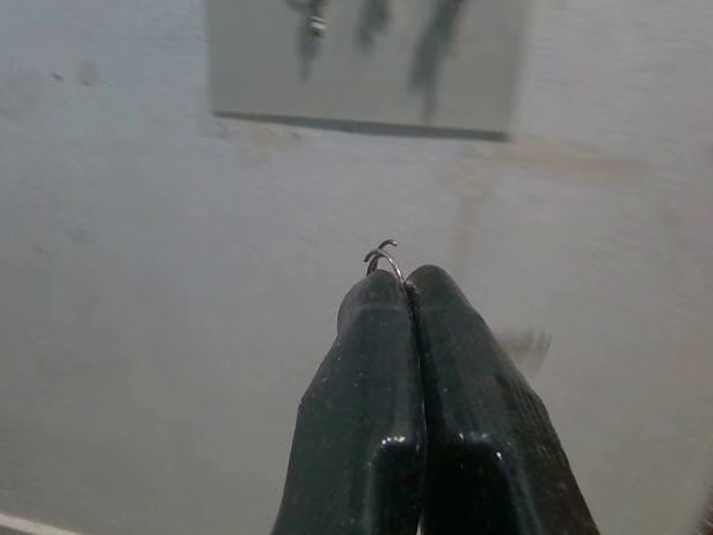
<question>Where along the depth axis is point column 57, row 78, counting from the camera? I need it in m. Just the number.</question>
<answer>0.505</answer>
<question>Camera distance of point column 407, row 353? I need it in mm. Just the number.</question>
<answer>68</answer>
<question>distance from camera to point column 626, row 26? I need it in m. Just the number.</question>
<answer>0.356</answer>
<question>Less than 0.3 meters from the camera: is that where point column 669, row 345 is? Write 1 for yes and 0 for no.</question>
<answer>0</answer>
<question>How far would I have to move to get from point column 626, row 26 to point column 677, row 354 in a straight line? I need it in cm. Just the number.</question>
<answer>29.4</answer>
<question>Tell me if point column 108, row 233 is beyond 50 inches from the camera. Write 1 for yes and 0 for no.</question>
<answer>0</answer>
